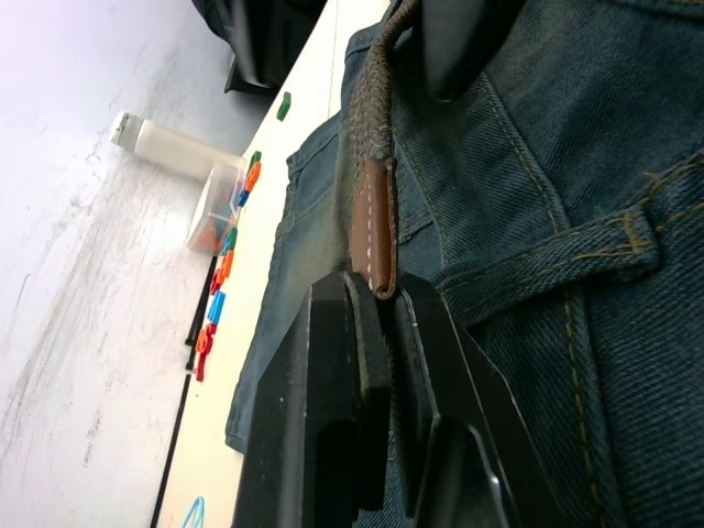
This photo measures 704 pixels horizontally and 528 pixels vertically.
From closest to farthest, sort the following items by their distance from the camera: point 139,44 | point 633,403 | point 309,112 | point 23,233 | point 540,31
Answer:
point 633,403
point 540,31
point 309,112
point 23,233
point 139,44

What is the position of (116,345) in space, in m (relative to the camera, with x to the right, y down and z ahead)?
(-0.335, 0.116, 0.619)

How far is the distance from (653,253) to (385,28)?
10.2cm

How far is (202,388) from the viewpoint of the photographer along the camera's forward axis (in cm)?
54.9

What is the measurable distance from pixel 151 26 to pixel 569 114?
98.9 centimetres

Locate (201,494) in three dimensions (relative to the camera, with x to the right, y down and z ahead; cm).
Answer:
(-14.2, 22.0, 41.2)

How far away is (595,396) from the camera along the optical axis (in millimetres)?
89

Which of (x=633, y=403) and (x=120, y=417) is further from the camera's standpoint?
(x=120, y=417)

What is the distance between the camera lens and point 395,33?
13.8 centimetres

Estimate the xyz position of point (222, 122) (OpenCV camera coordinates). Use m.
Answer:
(-0.251, -0.281, 0.853)

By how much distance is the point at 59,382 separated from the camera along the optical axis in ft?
1.861

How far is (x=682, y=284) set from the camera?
0.271 feet

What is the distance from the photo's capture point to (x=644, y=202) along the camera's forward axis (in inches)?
3.72

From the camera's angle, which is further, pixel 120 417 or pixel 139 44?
pixel 139 44

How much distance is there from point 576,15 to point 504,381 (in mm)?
135

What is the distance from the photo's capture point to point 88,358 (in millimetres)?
595

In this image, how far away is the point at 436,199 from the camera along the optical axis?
0.551 feet

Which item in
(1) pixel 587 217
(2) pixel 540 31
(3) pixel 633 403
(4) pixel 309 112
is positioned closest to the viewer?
(3) pixel 633 403

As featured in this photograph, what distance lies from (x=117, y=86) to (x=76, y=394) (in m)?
0.547

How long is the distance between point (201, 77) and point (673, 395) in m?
0.966

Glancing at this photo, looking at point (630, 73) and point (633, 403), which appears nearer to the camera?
point (633, 403)

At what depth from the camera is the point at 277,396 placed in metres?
0.063

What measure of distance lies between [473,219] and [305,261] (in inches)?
8.24
